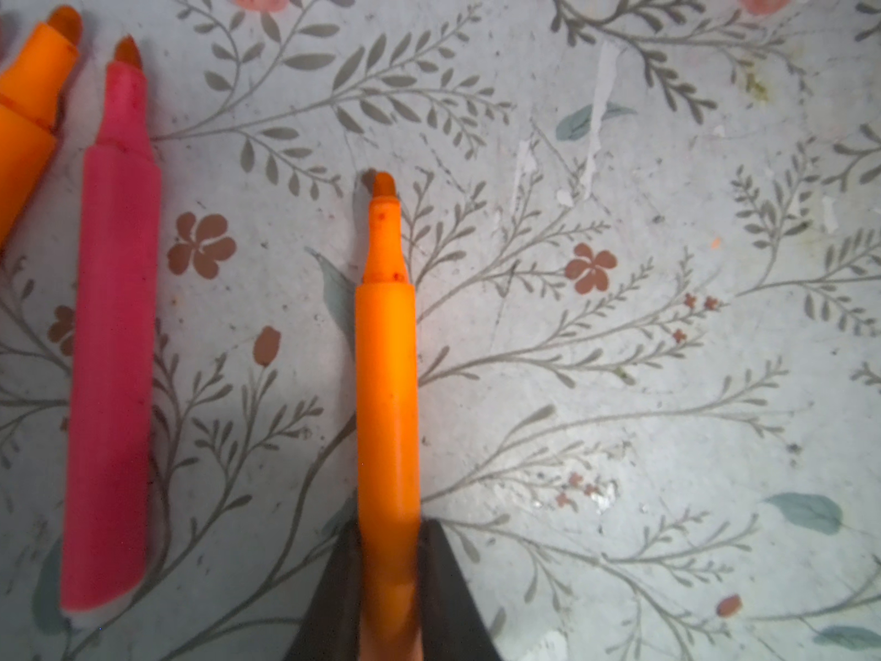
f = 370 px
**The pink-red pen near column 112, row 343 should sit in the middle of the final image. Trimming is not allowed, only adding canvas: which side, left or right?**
Left

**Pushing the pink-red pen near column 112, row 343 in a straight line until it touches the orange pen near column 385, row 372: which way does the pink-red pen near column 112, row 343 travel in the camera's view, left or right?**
Right

